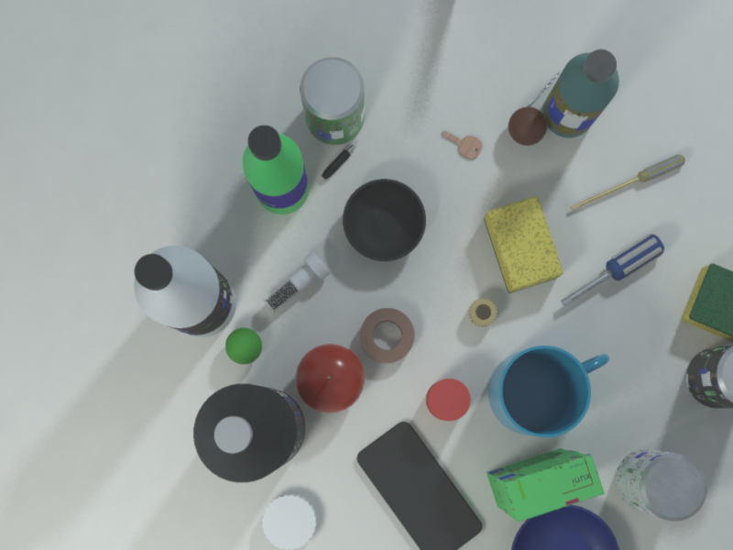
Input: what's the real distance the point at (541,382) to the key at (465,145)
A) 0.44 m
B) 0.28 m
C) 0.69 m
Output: B
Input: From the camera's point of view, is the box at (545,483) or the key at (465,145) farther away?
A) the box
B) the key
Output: B
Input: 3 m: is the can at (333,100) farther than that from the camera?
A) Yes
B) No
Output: B
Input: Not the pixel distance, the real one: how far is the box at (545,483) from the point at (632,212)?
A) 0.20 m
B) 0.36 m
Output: B
